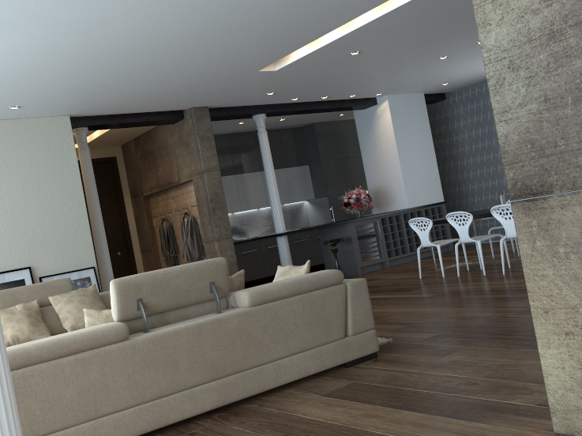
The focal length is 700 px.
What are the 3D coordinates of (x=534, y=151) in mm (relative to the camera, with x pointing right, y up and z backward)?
(974, 267, -2769)

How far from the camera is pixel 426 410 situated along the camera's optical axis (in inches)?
142

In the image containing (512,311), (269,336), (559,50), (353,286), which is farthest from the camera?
(512,311)

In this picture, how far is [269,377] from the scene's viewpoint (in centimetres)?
455

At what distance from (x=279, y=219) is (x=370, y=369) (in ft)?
22.0

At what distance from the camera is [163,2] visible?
561cm

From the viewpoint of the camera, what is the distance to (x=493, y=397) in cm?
360

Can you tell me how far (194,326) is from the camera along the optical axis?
14.1 ft

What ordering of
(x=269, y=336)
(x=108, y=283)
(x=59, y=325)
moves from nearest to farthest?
(x=269, y=336) → (x=59, y=325) → (x=108, y=283)

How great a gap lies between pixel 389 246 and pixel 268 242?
2.45m

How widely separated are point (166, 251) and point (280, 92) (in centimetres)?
346

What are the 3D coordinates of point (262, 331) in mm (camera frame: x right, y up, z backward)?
(-183, -734, -4559)

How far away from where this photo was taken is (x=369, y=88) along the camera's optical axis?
11.4 metres

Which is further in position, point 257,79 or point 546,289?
point 257,79

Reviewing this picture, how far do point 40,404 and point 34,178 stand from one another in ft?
18.7

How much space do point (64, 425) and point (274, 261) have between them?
379 inches

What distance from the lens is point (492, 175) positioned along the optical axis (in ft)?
42.7

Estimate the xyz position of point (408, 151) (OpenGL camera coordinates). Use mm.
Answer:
(2125, 1205, -12562)

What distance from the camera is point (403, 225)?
40.6 ft

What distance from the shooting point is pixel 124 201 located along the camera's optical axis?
12590 millimetres

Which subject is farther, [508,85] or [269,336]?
[269,336]

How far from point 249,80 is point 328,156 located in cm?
545

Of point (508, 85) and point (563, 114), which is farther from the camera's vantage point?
point (508, 85)
